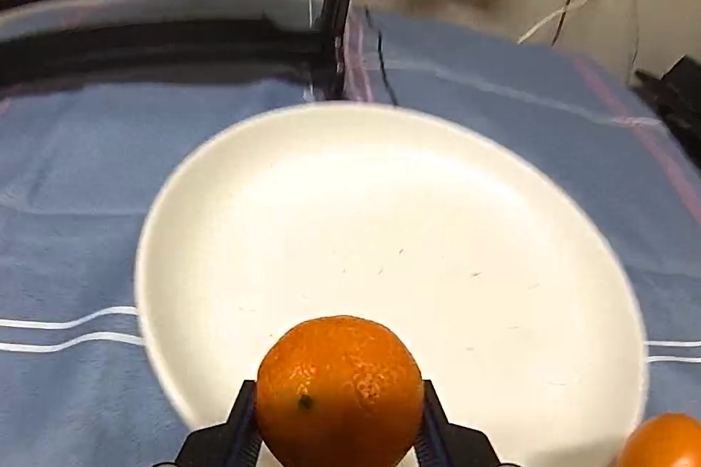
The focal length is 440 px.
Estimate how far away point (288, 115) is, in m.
0.247
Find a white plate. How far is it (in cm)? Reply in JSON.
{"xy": [399, 219], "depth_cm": 25.1}
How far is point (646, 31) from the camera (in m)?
0.863
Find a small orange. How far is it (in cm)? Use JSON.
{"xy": [340, 383], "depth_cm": 9.8}
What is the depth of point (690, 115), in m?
0.776
